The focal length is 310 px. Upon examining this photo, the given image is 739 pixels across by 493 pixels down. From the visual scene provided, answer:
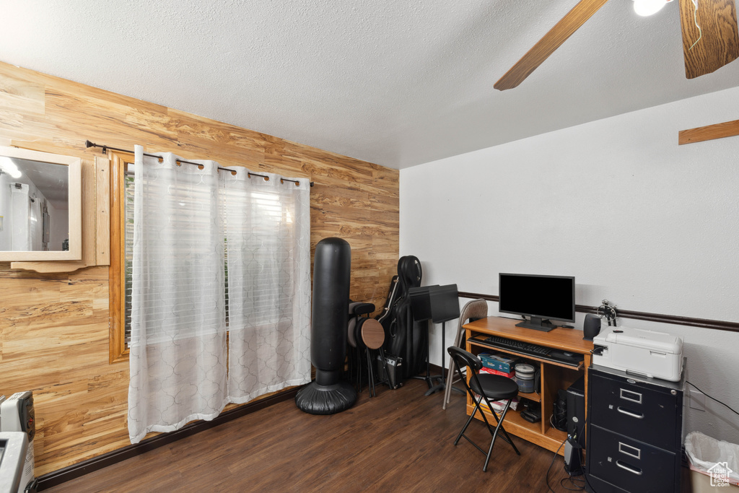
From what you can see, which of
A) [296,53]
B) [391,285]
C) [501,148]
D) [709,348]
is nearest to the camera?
[296,53]

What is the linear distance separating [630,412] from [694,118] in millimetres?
2044

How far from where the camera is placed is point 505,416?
8.31 feet

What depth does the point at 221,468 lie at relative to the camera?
211cm

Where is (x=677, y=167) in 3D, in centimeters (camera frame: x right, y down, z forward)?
(221, -57, 224)

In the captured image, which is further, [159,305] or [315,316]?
[315,316]

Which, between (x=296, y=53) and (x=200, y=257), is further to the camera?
(x=200, y=257)

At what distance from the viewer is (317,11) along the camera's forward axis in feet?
4.63

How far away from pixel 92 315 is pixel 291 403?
175cm

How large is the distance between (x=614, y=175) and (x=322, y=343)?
2810 millimetres

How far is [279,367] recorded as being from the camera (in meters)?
2.92

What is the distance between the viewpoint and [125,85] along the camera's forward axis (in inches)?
80.8

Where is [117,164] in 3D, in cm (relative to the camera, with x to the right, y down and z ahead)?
(-174, -57, 215)

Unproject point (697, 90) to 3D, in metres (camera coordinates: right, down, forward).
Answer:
(2.19, -1.04, 2.09)

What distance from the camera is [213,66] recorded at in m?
1.85

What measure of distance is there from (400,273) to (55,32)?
318 cm

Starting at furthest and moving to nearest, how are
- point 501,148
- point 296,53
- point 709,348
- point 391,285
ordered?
point 391,285
point 501,148
point 709,348
point 296,53

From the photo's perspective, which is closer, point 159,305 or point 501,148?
point 159,305

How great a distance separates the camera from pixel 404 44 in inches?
64.3

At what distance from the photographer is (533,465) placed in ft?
6.95

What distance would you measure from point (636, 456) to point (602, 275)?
130 cm

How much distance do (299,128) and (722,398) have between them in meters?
3.67

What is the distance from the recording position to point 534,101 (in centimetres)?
224
